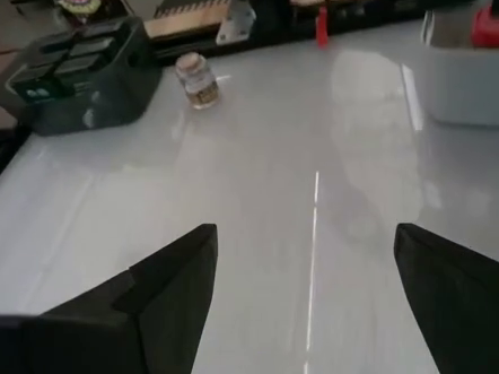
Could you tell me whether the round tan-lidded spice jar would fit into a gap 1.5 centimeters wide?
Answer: No.
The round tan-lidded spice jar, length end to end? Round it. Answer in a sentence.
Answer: The overall length of the round tan-lidded spice jar works out to 7 centimeters.
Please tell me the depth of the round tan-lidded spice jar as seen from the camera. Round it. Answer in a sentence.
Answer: The round tan-lidded spice jar has a depth from the camera of 43 centimeters.
